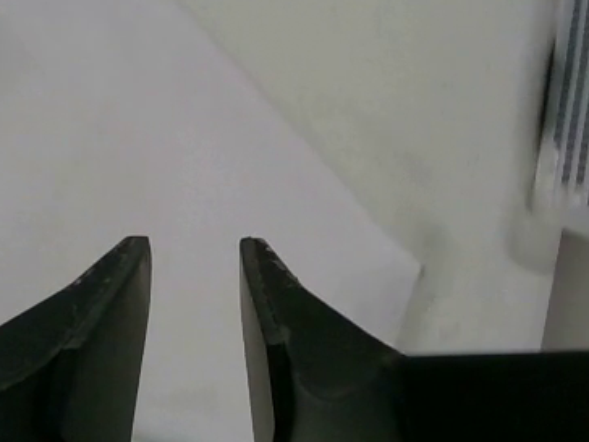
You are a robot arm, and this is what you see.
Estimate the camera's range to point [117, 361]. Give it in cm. About 10.2 cm.
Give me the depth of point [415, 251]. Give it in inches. About 18.5 in.
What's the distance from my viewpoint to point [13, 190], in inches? About 7.9 in.
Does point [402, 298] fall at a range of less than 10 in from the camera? No.
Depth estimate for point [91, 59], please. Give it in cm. About 21.9 cm.
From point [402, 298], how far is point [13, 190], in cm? About 32.0 cm.
